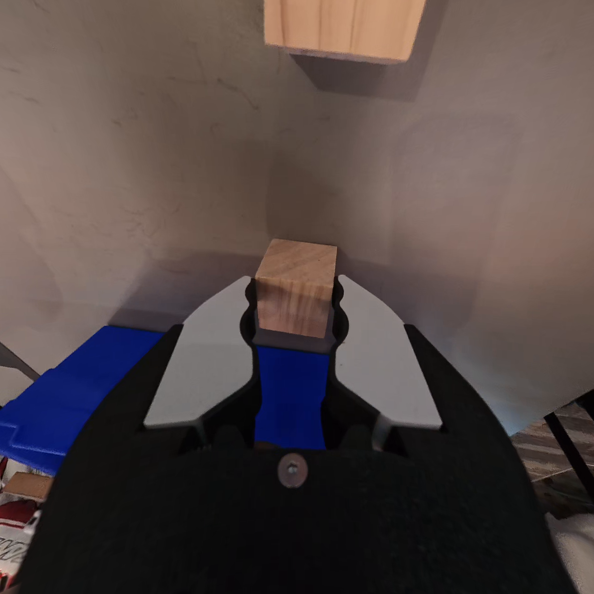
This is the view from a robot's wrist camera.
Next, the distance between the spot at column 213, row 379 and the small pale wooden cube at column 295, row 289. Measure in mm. Approximately 61mm
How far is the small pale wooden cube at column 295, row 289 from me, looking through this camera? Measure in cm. Approximately 12.1cm
